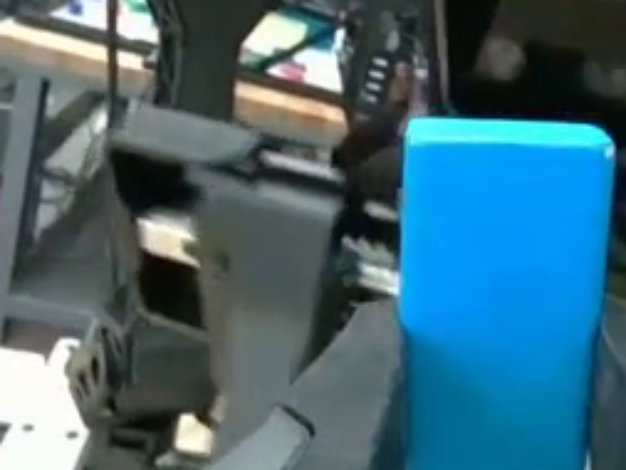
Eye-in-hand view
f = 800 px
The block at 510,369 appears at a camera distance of 9cm.
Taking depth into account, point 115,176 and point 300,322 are 6cm apart.
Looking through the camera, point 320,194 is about 17cm away.
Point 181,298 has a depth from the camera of 21cm.
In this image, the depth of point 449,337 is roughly 9cm.
